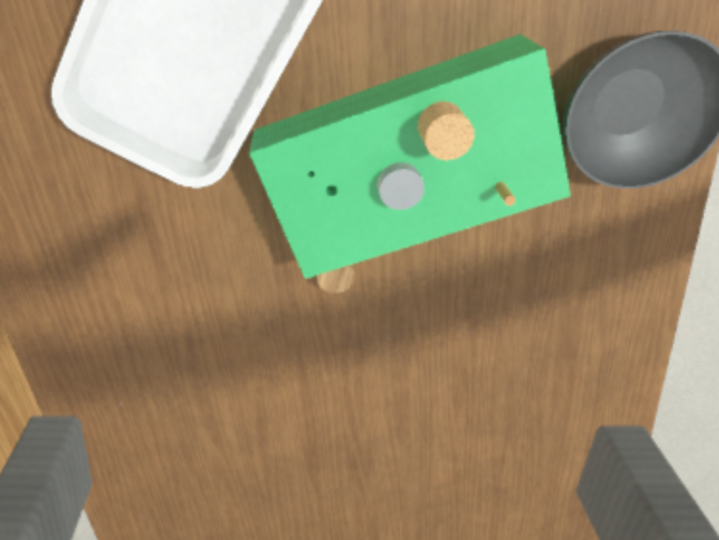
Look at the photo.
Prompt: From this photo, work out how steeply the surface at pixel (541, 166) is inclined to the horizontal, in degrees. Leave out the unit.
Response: 0

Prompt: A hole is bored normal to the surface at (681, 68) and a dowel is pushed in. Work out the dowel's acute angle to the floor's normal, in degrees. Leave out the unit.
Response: 28

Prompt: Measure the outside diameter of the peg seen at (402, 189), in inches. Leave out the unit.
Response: 1

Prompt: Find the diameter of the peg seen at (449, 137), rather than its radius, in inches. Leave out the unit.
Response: 1

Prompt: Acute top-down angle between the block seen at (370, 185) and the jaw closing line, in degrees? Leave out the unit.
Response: 22

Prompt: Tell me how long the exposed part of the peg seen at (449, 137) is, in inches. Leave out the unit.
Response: 1

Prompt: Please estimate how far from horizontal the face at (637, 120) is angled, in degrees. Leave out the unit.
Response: 1

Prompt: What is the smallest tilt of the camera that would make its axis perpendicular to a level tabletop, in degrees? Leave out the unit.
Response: 33

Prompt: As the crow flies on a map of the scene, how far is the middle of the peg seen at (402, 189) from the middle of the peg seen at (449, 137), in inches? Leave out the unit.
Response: 2

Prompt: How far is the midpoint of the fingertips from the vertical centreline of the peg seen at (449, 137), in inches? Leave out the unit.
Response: 4

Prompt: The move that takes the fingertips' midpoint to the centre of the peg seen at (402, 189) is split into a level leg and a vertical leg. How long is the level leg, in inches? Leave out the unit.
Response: 4

